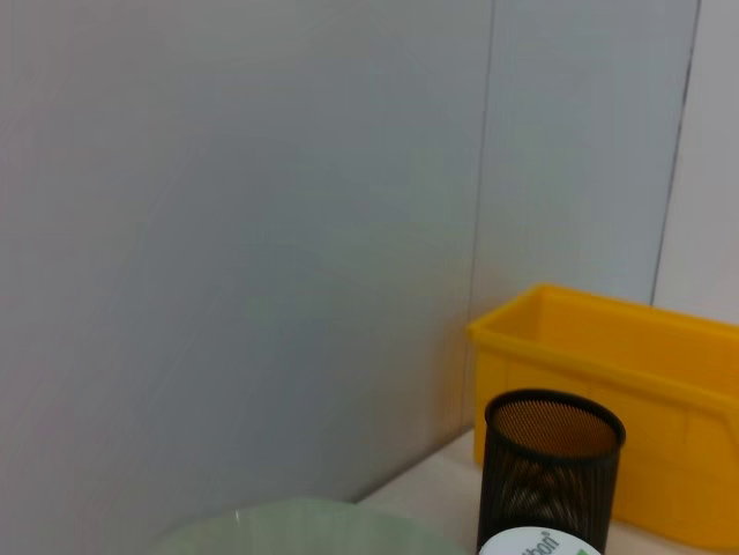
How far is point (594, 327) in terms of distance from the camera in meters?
0.605

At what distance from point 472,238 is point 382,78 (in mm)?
171

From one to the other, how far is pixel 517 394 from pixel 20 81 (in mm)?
340

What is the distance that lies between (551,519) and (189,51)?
0.324m

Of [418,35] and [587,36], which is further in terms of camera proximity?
[587,36]

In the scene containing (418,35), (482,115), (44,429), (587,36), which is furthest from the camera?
(587,36)

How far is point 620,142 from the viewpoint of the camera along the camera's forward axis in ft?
2.396

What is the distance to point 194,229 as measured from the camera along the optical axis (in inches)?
14.37

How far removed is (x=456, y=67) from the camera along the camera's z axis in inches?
19.62

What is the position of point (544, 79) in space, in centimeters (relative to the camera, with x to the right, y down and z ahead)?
(15.2, -16.8, 59.0)

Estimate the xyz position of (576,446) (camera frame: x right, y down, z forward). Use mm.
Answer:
(140, 109, 462)

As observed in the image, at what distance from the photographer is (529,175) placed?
609mm

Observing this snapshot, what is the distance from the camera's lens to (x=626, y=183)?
766 millimetres

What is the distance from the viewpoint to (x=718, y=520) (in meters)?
0.462

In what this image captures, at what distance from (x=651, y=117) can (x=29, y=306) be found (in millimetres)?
680

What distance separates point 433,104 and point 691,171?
0.484 meters

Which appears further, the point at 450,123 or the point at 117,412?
the point at 450,123

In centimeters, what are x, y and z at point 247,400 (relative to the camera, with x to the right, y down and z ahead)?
(-6.8, 7.2, 42.1)

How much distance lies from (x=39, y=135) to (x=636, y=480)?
42.4 cm

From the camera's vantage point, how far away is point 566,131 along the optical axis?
640 millimetres

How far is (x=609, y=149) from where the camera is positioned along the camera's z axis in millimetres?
715

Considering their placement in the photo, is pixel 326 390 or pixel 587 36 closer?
pixel 326 390

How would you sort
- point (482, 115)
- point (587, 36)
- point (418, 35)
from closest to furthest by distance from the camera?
point (418, 35), point (482, 115), point (587, 36)
